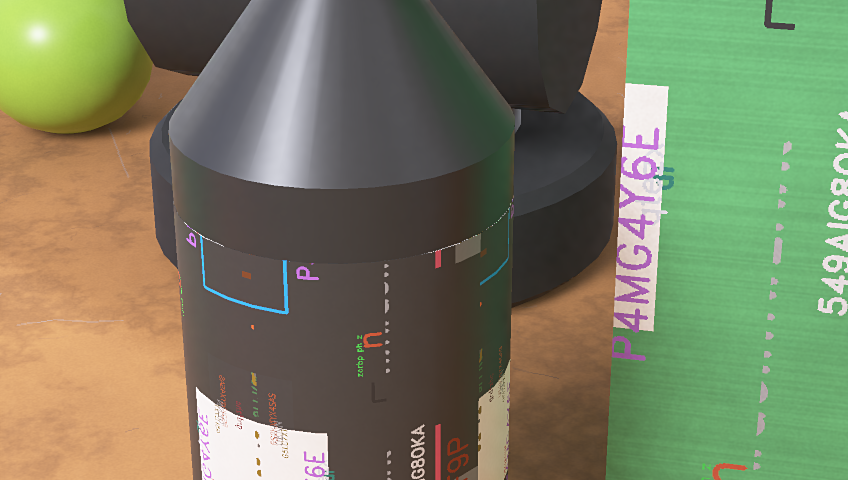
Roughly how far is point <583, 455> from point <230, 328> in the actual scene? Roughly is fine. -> It comes to 5 in.
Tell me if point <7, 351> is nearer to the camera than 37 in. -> Yes
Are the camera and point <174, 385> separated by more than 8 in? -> Yes
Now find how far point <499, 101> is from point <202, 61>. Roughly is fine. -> Just about 7 in.
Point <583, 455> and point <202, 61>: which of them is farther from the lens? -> Point <202, 61>, it's more distant.
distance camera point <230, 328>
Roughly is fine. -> Roughly 13 in.
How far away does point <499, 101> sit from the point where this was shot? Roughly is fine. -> Looks like 13 in.
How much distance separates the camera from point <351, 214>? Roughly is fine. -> Estimated at 12 in.
